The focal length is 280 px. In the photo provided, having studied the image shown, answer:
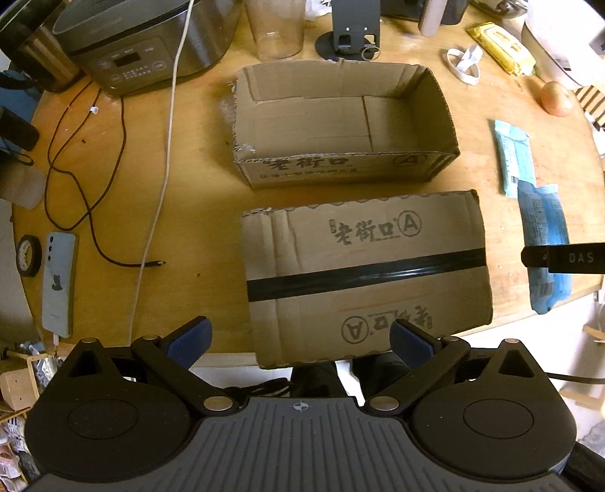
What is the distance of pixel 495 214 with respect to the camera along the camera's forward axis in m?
0.32

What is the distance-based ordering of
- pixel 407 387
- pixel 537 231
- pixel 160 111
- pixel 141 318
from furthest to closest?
pixel 160 111, pixel 141 318, pixel 537 231, pixel 407 387

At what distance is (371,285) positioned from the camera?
228 millimetres

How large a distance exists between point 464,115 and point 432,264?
28.5 cm

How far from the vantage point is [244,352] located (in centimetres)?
30.8

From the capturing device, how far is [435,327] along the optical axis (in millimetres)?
224

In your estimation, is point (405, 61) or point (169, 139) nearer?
point (169, 139)

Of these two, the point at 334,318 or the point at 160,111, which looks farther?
the point at 160,111

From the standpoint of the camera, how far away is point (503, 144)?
32.0cm

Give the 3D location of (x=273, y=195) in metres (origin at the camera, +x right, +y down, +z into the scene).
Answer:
(-0.031, -0.070, 0.326)

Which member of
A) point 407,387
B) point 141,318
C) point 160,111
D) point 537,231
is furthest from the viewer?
point 160,111

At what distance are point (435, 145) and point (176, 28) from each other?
33.7 cm

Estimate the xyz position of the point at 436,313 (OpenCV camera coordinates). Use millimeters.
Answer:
(121, 52, 225)

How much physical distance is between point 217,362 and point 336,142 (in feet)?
1.00

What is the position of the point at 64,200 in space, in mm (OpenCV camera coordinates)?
(-383, -88, 332)

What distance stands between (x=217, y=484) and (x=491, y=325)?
391 mm

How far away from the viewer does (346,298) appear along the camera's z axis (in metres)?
0.23

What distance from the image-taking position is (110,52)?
215 mm

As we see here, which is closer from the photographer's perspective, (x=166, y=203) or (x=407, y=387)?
(x=407, y=387)

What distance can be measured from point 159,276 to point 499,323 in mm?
455

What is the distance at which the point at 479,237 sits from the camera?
0.23 m

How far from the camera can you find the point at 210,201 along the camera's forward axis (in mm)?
327

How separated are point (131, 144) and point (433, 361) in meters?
0.44
